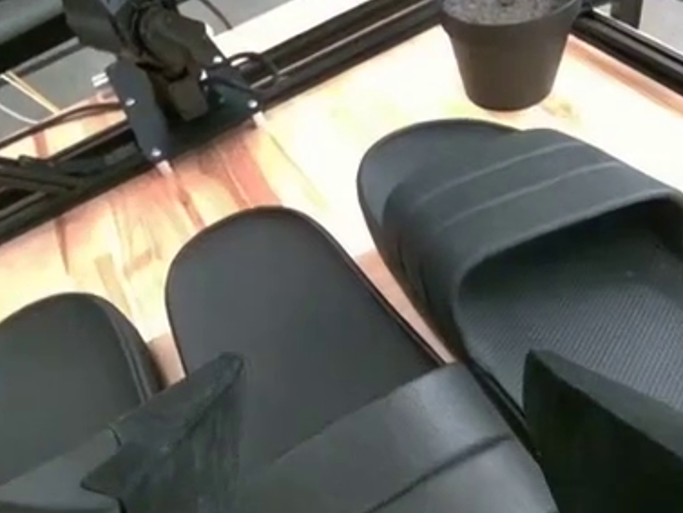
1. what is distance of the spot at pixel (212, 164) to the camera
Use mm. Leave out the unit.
582
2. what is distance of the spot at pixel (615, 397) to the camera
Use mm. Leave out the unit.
84
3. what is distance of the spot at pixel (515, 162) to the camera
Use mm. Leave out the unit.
218
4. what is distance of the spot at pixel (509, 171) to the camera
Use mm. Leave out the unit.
215
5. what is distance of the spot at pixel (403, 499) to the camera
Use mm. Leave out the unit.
145
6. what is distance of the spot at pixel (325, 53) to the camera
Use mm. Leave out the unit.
642
